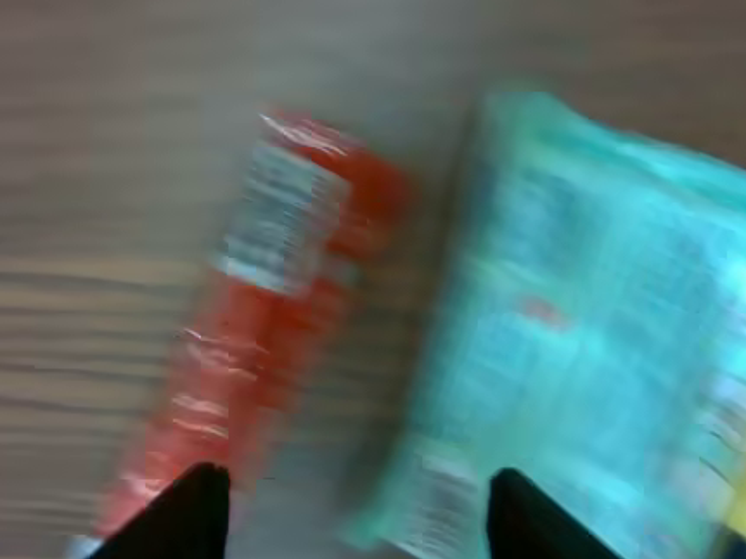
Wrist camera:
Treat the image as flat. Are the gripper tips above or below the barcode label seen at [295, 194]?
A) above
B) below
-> B)
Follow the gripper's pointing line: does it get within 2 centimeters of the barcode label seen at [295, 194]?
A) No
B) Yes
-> A)
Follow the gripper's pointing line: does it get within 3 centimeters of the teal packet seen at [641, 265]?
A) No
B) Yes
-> A)
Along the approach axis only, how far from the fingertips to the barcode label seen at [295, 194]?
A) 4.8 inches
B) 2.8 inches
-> B)
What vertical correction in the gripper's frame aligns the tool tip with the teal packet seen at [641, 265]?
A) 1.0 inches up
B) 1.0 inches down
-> A)
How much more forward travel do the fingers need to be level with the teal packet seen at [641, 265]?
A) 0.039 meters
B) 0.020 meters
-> A)
